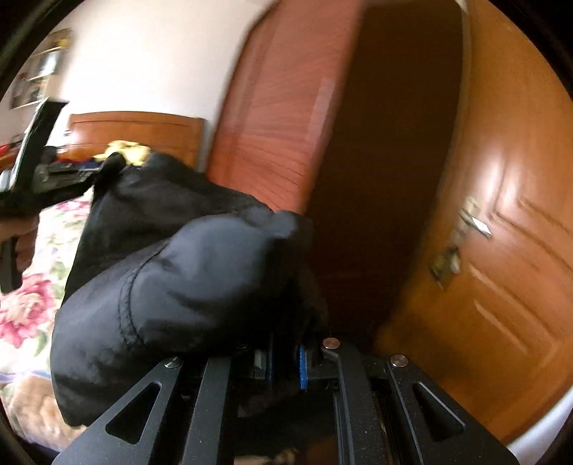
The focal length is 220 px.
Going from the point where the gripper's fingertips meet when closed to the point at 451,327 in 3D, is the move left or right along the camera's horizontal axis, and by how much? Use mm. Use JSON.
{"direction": "right", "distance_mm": 601}

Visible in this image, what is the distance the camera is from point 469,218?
0.572 metres

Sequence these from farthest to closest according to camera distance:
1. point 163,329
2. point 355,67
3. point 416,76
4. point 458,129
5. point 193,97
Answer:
point 193,97, point 458,129, point 416,76, point 355,67, point 163,329

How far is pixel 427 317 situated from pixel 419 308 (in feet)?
0.168

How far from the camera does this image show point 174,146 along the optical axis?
5.296ft

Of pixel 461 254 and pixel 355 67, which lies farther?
pixel 461 254

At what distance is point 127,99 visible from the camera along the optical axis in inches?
48.46

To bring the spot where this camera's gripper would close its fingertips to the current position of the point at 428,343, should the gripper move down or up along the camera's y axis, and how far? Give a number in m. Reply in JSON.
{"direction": "down", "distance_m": 0.345}

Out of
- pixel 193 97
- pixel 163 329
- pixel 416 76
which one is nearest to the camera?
pixel 163 329

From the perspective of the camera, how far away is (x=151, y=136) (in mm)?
1468

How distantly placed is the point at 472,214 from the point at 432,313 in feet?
1.298

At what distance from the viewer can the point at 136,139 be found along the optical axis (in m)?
1.403

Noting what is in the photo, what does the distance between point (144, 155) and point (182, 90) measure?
2.308 feet

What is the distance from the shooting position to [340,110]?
34.4 centimetres

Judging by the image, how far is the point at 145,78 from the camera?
1.214 meters

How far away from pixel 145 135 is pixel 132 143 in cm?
17.6

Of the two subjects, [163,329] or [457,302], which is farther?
[457,302]

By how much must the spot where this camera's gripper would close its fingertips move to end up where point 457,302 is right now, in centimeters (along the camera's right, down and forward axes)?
(60.9, 16.6, 47.0)

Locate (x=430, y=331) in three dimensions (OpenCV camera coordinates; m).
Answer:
(0.557, 0.333, 0.681)

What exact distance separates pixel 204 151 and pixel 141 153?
0.634 meters

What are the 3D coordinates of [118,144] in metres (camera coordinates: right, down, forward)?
(-1.293, -0.779, 1.229)

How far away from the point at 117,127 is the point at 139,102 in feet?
0.941

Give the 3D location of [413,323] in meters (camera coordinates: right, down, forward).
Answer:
(0.516, 0.315, 0.756)

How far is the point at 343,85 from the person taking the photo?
1.035ft

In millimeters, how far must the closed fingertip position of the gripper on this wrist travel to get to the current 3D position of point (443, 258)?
789

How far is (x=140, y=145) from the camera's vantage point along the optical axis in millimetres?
1366

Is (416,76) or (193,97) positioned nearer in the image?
(416,76)
